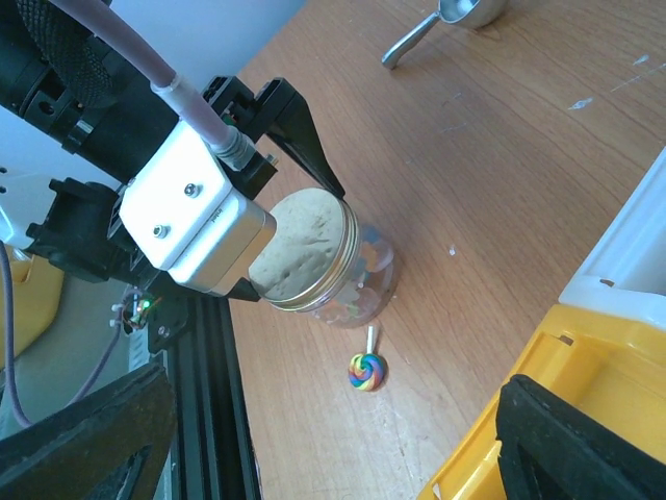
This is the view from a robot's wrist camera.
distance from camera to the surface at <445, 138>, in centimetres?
31.3
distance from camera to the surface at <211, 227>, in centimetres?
14.8
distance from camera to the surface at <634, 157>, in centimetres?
22.5
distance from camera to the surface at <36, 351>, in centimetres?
66.2
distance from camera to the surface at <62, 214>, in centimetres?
37.2
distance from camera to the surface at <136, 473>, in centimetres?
8.1
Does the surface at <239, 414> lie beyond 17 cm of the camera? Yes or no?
Yes
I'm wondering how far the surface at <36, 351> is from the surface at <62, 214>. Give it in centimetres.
42.5
